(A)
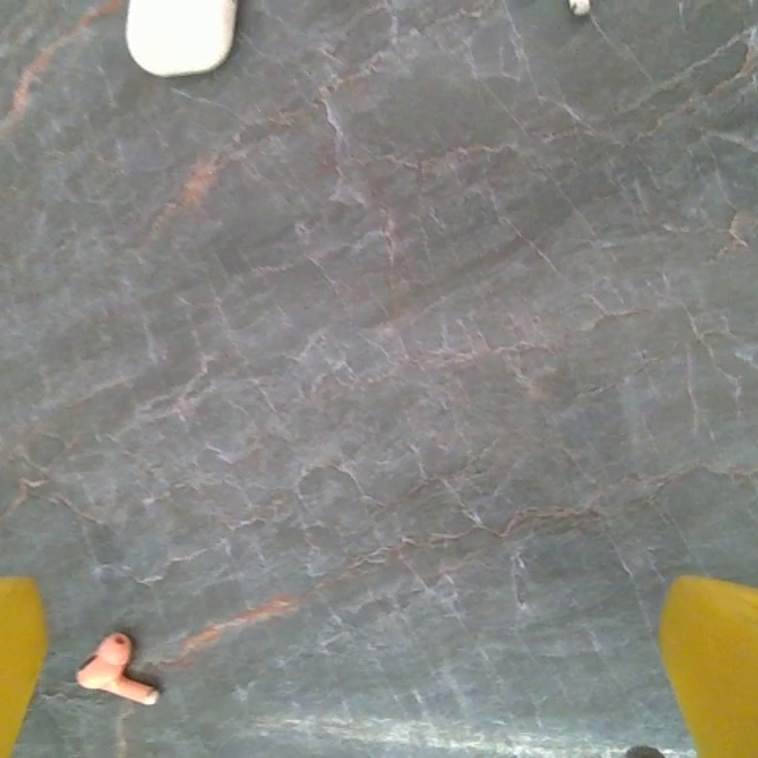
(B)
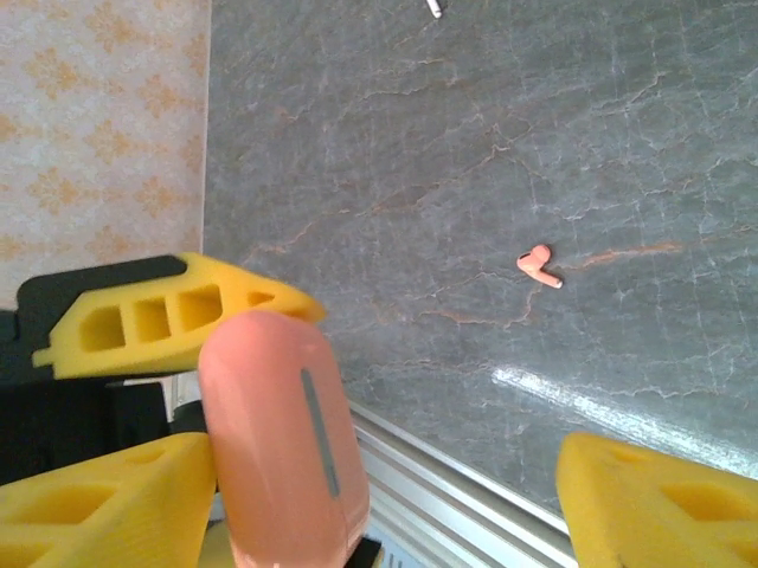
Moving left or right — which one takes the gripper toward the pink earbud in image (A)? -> left
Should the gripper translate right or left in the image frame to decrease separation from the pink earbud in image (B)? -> right
